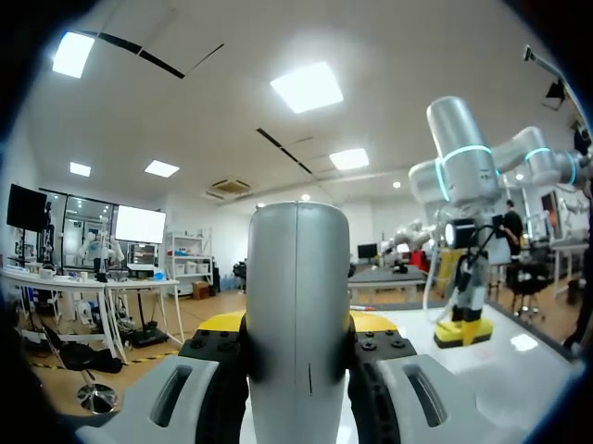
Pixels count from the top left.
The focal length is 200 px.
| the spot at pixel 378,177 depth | 3.93 metres. |
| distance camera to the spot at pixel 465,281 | 0.19 metres. |
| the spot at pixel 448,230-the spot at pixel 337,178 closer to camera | The spot at pixel 448,230. |
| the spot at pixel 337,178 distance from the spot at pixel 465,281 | 4.10 metres. |
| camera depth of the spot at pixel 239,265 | 4.98 metres. |
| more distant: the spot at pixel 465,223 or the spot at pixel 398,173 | The spot at pixel 398,173. |
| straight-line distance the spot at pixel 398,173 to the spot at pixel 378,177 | 0.47 metres. |
